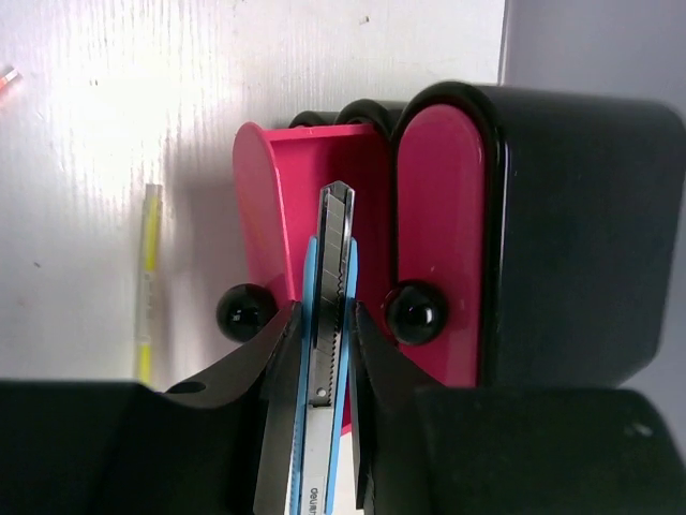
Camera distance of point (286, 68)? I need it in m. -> 0.294 m
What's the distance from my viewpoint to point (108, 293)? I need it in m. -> 0.255 m
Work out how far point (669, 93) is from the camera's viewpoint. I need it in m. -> 0.321 m
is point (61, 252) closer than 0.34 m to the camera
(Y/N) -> Y
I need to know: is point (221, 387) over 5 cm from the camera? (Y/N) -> Y
